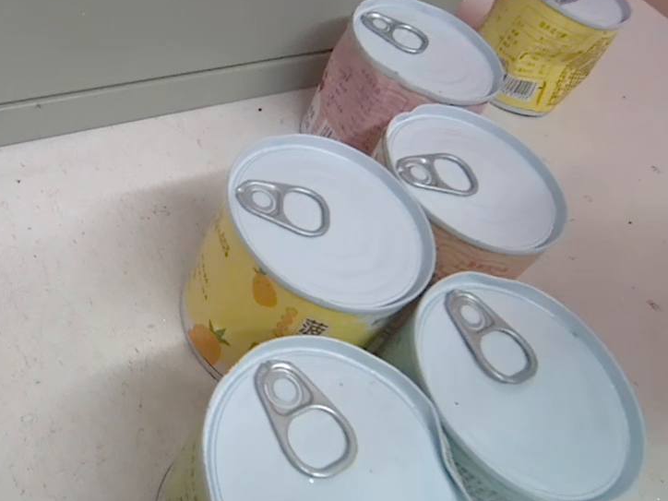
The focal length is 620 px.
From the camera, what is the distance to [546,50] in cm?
42.7

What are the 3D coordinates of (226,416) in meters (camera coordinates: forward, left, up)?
(0.161, 0.029, -0.041)

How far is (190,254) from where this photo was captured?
10.49 inches

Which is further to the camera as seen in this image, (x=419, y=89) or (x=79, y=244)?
(x=419, y=89)

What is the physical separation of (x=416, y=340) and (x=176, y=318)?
95 millimetres

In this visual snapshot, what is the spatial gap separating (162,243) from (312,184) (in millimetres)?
74

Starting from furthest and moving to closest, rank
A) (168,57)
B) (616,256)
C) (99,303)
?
(616,256)
(168,57)
(99,303)

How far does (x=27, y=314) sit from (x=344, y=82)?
183 mm

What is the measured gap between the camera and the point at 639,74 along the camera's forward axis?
0.561 m

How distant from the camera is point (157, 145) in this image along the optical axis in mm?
297

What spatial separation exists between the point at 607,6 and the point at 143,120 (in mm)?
289

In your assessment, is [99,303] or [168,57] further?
[168,57]

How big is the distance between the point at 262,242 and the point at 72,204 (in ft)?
0.338

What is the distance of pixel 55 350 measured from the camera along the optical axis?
210 mm

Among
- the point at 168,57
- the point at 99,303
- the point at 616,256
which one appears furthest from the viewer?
the point at 616,256

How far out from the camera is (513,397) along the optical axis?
0.210 metres

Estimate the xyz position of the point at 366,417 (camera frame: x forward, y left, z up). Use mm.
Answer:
(180, -7, -44)

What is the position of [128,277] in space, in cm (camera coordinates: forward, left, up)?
(24.5, 8.5, -1.0)

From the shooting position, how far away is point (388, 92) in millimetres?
302

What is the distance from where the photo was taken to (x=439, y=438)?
18.6cm

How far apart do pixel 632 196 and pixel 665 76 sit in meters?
0.175

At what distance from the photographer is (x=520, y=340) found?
0.225 m

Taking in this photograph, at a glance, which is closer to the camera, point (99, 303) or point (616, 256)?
point (99, 303)
